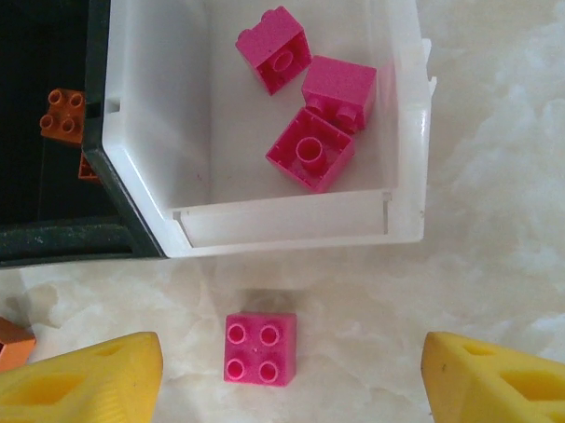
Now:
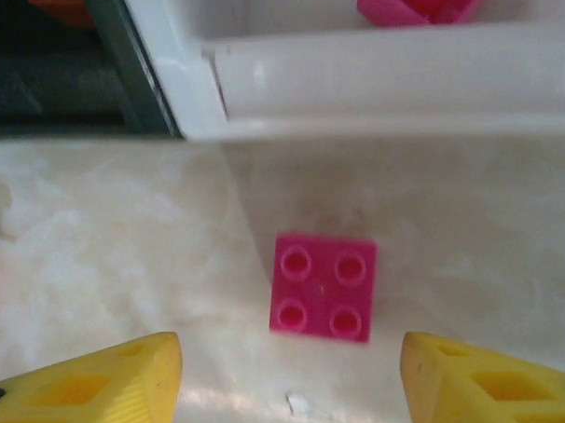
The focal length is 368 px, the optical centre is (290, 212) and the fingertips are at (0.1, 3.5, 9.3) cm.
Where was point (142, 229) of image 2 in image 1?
[144, 315]
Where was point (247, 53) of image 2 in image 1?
[199, 213]
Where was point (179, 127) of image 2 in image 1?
[165, 253]
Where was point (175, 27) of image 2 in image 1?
[156, 204]
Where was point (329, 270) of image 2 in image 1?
[256, 336]
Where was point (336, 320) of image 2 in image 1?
[262, 371]
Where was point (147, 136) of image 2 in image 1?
[146, 257]
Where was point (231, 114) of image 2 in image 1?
[194, 245]
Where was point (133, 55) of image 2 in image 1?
[133, 213]
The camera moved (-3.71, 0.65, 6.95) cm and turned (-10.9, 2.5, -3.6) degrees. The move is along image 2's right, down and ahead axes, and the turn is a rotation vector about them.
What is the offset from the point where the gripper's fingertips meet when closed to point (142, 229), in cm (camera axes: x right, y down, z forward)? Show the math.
In image 1: (144, 315)
Lens distortion: small
Corrected for the turn = (144, 315) rotated by (10.9, -2.5, 3.6) degrees = (126, 234)
Disparity in x = 126 − 142 = -16 px
Pixels from centre = 126 − 290 = -164 px
Depth = (focal length × move right − pixels from centre × move ahead) ÷ disparity = (368 × (-3.71) − (-164) × 6.95) ÷ (-16) = (-1365.28 − (-1139.8)) ÷ (-16) = -225.48 ÷ (-16) = 14.1 cm
Right of the camera = (x − centre x) × depth ÷ focal length = (142 − 290) × 14.1 ÷ 368 = -5.7 cm
Down from the camera = (y − centre y) × depth ÷ focal length = (229 − 212) × 14.1 ÷ 368 = 0.7 cm
Offset = (right, down, depth) − fingertips = (-5.7, 0.7, 14.1) − (0.1, 3.5, 9.3) = (-5.8, -2.8, 4.8) cm
Would the fingertips close on that exact spot? no
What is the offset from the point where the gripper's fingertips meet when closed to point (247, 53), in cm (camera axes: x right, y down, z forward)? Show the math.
In image 1: (199, 213)
Lens distortion: small
Corrected for the turn = (199, 213) rotated by (10.9, -2.5, 3.6) degrees = (182, 135)
Disparity in y = 135 − 53 = 82 px
Pixels from centre = 135 − 212 = -77 px
Depth = (focal length × move down − pixels from centre × move ahead) ÷ disparity = (368 × 0.65 − (-77) × 6.95) ÷ 82 = (239.2 − (-535.15)) ÷ 82 = 774.35 ÷ 82 = 9.4 cm
Right of the camera = (x − centre x) × depth ÷ focal length = (247 − 290) × 9.4 ÷ 368 = -1.1 cm
Down from the camera = (y − centre y) × depth ÷ focal length = (53 − 212) × 9.4 ÷ 368 = -4.1 cm
Offset = (right, down, depth) − fingertips = (-1.1, -4.1, 9.4) − (0.1, 3.5, 9.3) = (-1.2, -7.6, 0.1) cm
Would the fingertips close on that exact spot? no
